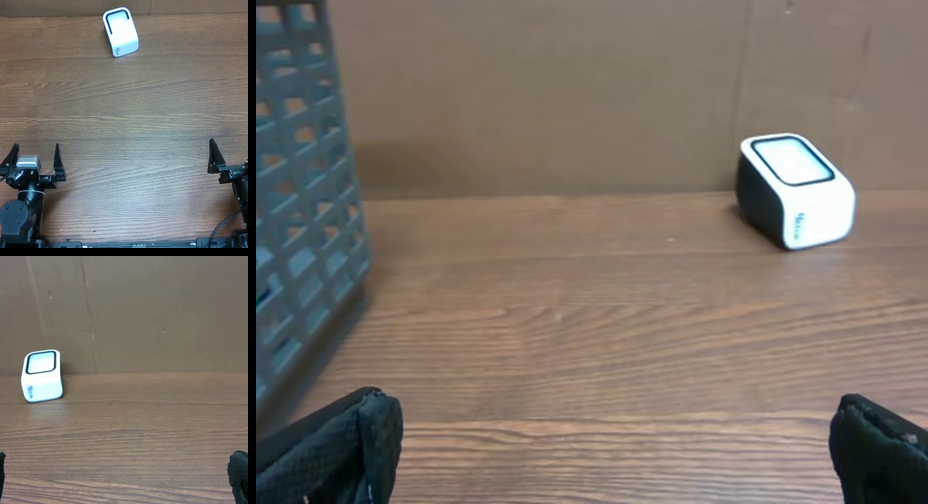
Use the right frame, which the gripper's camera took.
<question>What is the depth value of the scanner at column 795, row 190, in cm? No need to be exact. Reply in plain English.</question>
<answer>The scanner at column 795, row 190 has a depth from the camera of 46 centimetres.</answer>
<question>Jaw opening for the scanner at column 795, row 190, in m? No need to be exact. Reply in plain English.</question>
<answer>The breadth of the scanner at column 795, row 190 is about 0.12 metres.</answer>
